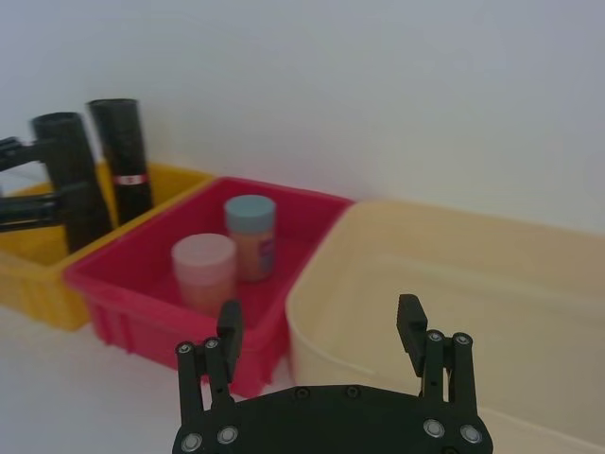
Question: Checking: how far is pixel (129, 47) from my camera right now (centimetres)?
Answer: ~44.6 cm

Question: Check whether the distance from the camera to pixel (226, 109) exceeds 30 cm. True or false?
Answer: true

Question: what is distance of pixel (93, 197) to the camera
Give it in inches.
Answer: ~14.2 in

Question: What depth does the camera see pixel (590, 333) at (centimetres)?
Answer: ~33.7 cm

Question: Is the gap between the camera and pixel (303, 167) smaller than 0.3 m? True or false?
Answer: false

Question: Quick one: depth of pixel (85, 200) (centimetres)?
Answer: ~26.9 cm

